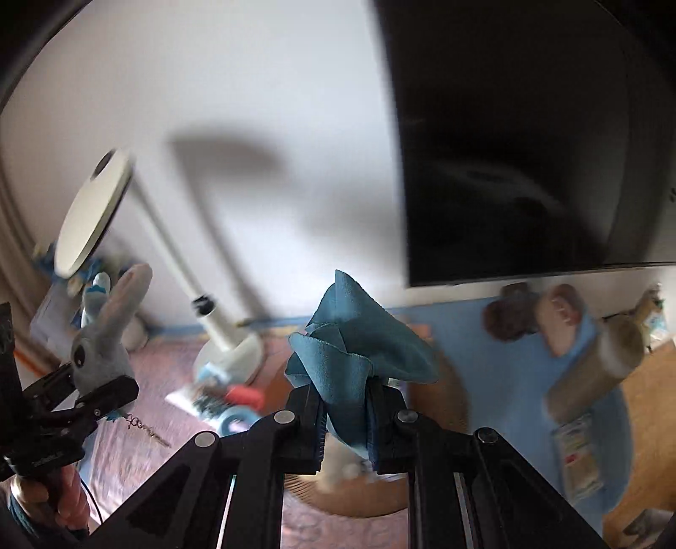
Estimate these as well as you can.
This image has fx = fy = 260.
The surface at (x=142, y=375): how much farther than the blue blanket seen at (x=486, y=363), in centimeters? 8.9
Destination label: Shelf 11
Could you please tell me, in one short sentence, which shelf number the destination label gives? The destination label gives shelf 11.
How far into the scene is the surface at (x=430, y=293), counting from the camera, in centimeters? 45.9
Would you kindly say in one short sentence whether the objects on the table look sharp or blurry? The objects on the table look blurry.
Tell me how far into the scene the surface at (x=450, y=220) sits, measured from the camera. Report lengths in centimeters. 24.5
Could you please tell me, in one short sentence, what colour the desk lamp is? The desk lamp is white.
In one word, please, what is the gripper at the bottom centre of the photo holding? Cloth
